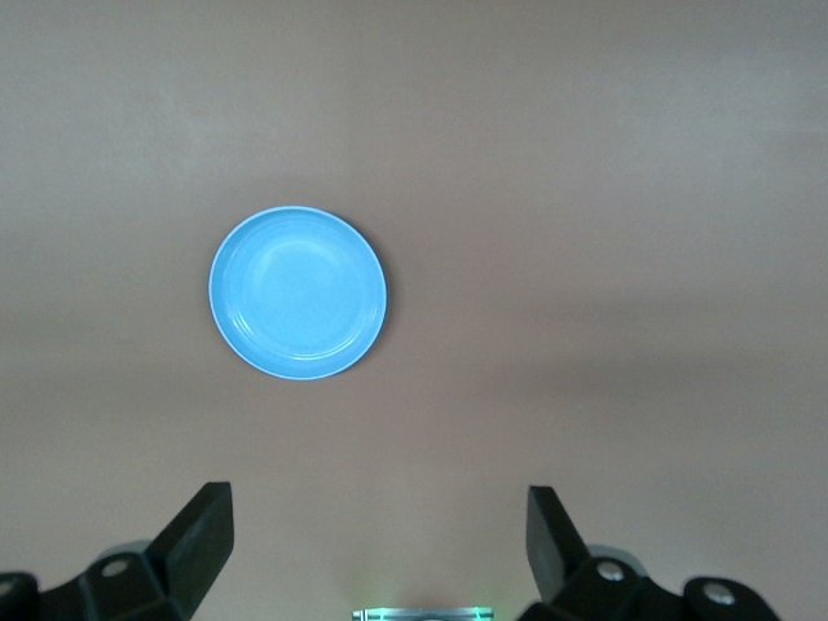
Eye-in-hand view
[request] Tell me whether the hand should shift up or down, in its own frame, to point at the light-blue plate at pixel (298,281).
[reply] up
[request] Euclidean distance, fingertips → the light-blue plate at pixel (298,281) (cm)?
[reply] 44.7
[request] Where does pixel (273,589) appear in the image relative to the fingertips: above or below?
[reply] below
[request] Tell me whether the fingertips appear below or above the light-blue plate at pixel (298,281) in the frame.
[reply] below
